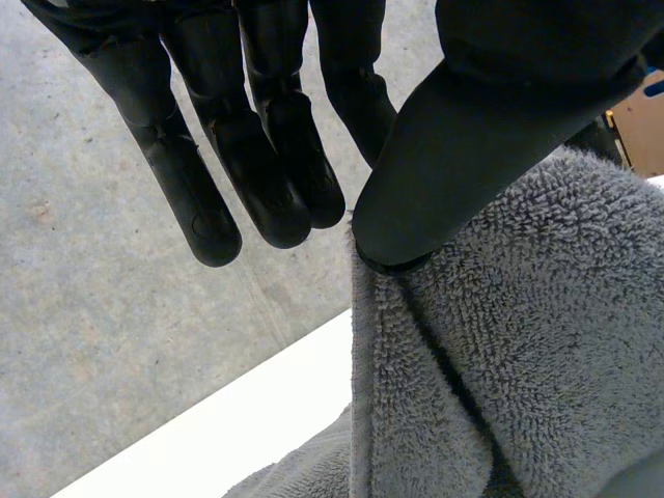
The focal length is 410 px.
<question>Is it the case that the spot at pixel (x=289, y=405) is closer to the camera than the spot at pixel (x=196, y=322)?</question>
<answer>yes</answer>
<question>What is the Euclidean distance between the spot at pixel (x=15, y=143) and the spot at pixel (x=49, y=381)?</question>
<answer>approx. 0.382 m</answer>
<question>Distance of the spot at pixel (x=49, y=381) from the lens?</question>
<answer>approx. 0.636 m</answer>
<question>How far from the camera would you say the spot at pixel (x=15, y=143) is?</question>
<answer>approx. 0.645 m</answer>
